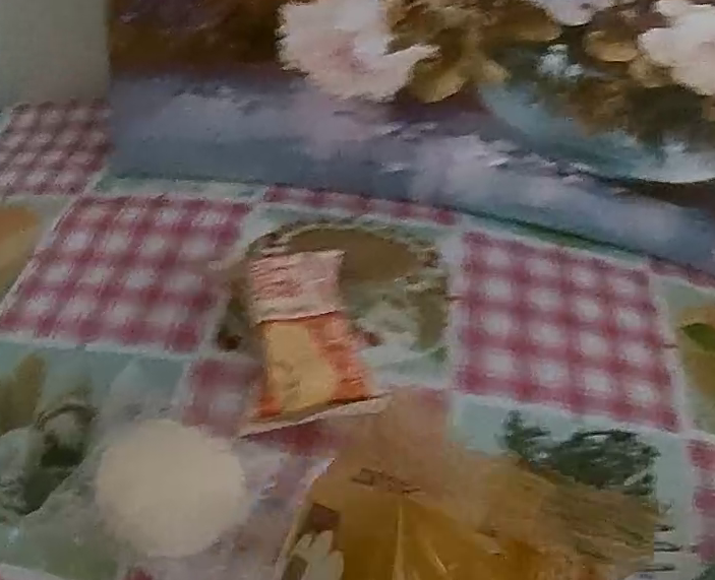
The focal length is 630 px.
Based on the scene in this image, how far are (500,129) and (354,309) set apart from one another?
14.5 cm

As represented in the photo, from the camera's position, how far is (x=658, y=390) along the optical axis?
0.994 ft

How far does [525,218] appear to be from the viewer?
0.387m

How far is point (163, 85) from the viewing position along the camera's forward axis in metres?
0.375

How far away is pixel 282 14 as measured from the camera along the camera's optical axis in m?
0.346

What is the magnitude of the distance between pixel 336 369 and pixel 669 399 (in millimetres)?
180

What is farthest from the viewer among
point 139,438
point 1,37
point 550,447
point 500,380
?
point 1,37

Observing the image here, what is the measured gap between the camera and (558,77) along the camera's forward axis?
1.120ft

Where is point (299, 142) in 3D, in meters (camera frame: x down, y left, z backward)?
(-0.094, 0.035, -0.385)

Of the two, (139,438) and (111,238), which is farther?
(111,238)

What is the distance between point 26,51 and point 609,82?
0.450m

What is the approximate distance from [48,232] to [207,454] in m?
0.224

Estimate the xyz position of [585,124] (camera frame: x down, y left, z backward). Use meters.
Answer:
(-0.106, -0.133, -0.352)

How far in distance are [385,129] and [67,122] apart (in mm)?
267

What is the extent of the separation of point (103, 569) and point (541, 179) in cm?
32.1

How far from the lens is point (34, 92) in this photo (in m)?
0.488

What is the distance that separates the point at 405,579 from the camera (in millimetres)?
81

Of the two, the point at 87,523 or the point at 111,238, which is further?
the point at 111,238

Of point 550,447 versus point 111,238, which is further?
point 111,238

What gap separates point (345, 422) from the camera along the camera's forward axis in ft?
0.905

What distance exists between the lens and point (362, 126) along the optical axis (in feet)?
1.231

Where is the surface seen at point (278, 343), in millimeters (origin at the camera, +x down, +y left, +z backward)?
(22, 33, -260)

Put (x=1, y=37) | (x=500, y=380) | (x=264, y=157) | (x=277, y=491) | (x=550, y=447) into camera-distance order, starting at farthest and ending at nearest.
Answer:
1. (x=1, y=37)
2. (x=264, y=157)
3. (x=500, y=380)
4. (x=550, y=447)
5. (x=277, y=491)
